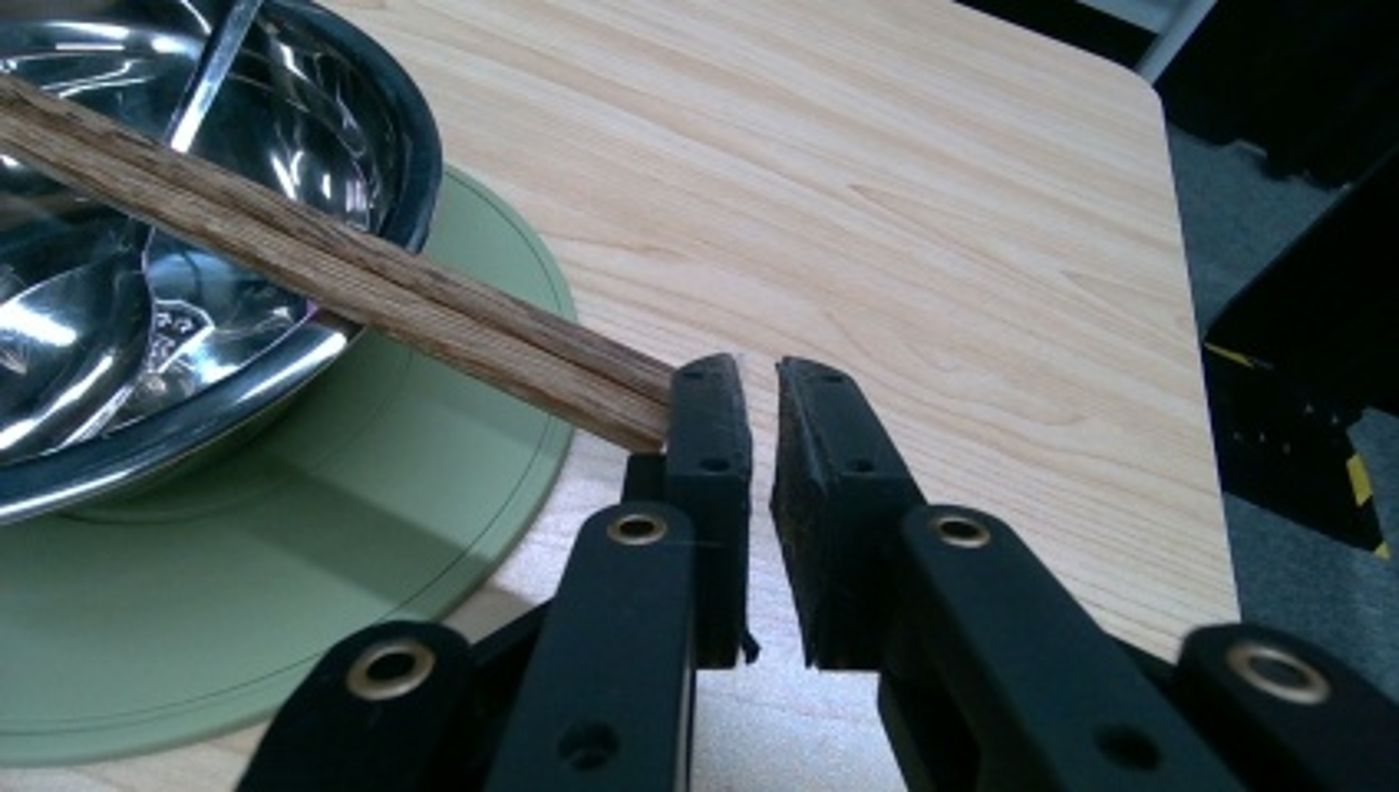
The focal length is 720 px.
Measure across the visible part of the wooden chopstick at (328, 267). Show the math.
Real size ≈ 1.3 cm
Edge pixels: (315, 298), (347, 225)
Size in the image = √((347 − 315)² + (298 − 225)²) = 80 px
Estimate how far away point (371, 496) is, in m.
0.141
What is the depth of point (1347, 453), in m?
1.150
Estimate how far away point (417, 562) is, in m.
0.136
